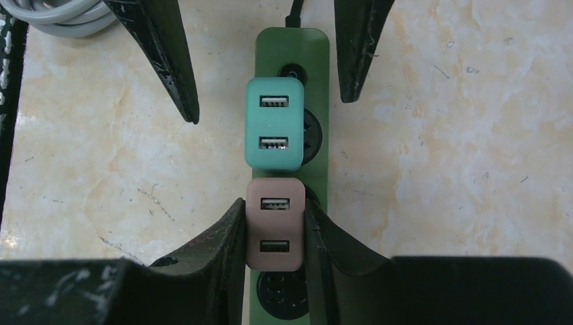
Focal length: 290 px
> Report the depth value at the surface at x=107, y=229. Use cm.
About 19 cm.
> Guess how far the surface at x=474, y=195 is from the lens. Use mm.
I'd say 215 mm.
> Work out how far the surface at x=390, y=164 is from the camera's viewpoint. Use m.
That's 0.21 m.
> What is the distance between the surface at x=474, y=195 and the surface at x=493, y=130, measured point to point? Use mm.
approx 51 mm
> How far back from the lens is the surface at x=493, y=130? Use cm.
22 cm from the camera.
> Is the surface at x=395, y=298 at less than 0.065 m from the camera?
yes
